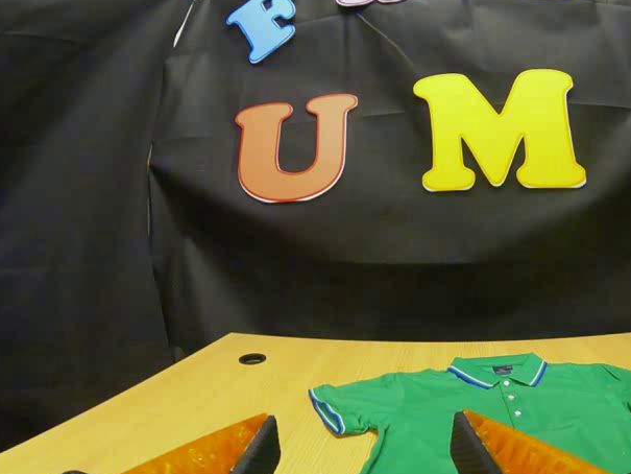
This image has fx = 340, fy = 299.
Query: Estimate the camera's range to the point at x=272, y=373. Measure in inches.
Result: 21 in.
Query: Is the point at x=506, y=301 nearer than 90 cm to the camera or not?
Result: Yes.
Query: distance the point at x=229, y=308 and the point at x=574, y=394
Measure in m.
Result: 0.80 m.
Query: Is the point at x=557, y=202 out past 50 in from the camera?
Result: No.
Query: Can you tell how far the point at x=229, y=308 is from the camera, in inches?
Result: 34 in.
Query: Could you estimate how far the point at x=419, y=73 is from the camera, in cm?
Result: 64 cm.
